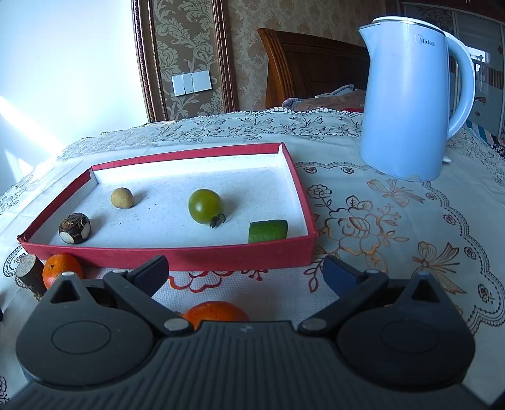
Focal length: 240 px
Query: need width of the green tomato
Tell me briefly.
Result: 3.3 centimetres or so.
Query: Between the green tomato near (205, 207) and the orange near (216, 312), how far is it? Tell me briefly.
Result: Estimated: 11.3 centimetres.
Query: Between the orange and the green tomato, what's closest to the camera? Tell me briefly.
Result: The orange is nearer.
